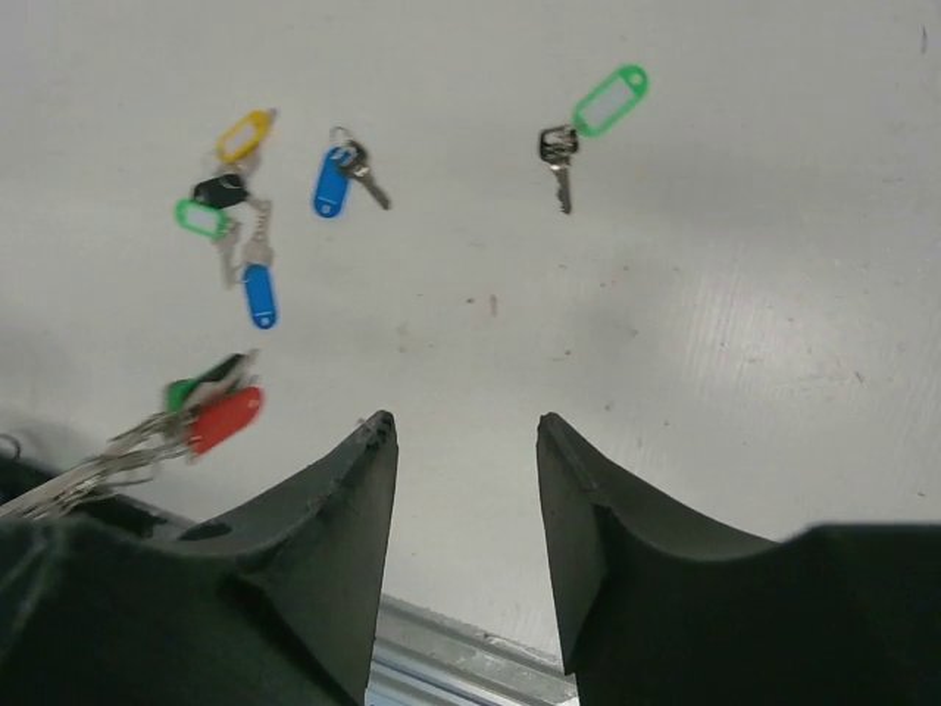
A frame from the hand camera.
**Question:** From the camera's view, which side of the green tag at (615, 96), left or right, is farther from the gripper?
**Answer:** Right

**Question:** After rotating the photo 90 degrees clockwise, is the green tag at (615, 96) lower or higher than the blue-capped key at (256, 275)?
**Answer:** Lower

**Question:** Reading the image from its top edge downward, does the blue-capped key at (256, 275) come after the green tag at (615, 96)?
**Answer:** Yes

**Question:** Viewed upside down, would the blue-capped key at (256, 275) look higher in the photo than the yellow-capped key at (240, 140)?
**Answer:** Yes

